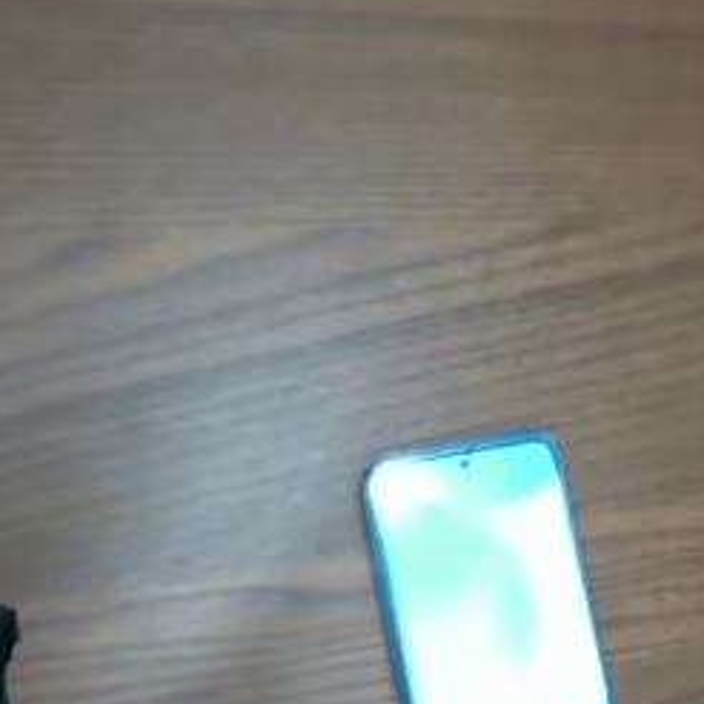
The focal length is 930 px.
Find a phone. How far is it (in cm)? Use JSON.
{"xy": [479, 570], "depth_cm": 33.0}
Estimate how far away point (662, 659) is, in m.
0.356
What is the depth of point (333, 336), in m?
0.341
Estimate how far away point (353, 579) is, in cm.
32.2
